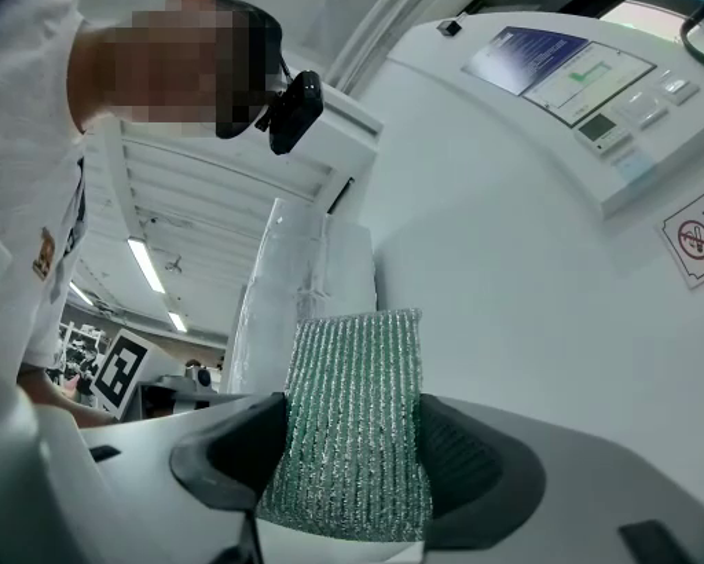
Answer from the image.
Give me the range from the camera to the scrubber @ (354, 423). 8.1 centimetres.
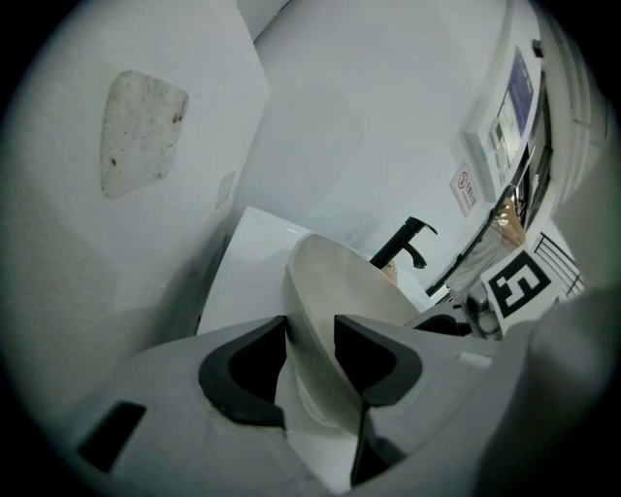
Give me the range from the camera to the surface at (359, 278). 29.5 centimetres.
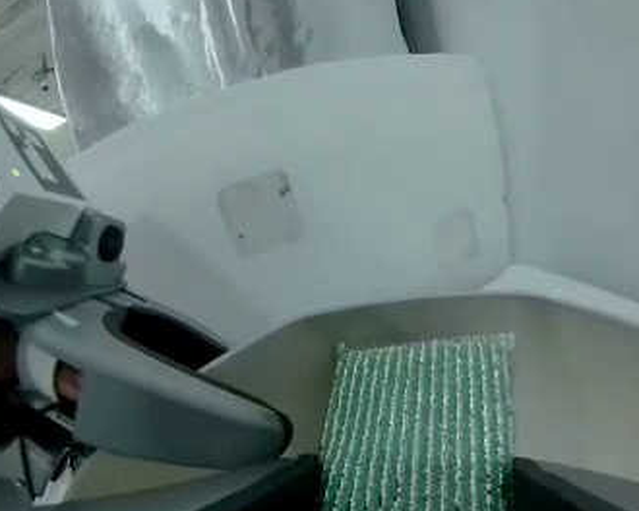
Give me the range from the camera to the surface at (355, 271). 26.3 centimetres.
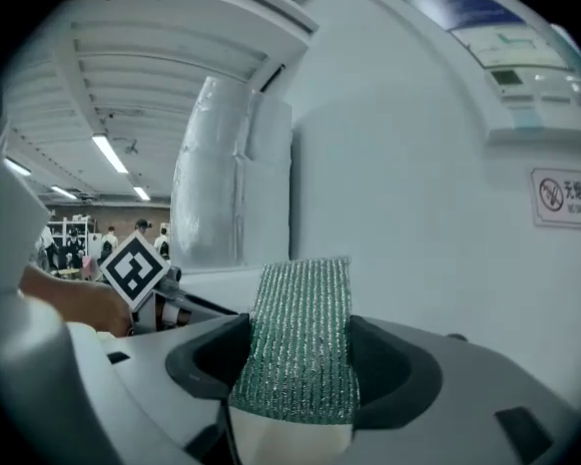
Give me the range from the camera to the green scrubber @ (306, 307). 9.3 centimetres.
